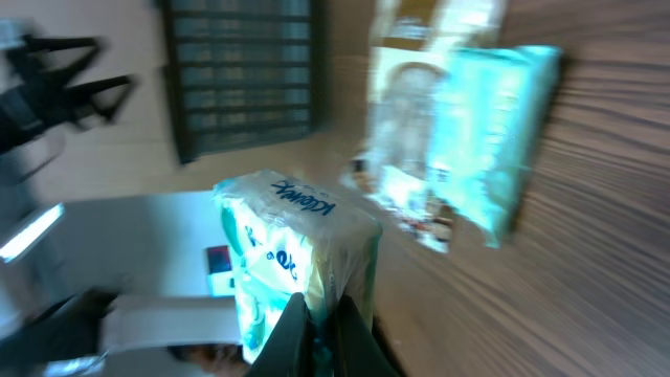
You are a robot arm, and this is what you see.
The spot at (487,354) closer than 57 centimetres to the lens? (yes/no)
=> Yes
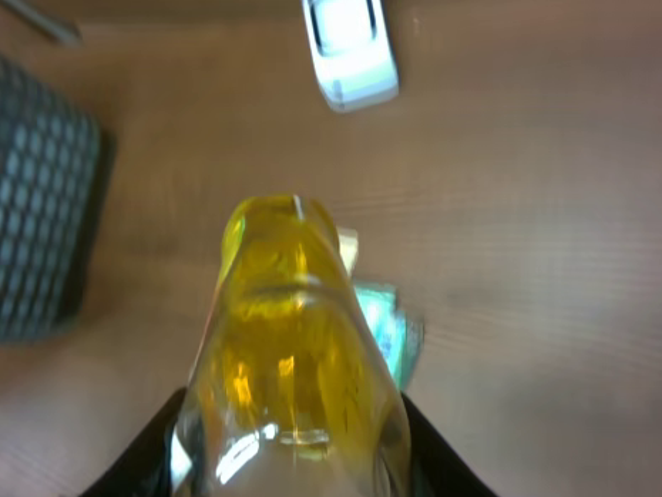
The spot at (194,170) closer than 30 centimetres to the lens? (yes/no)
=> No
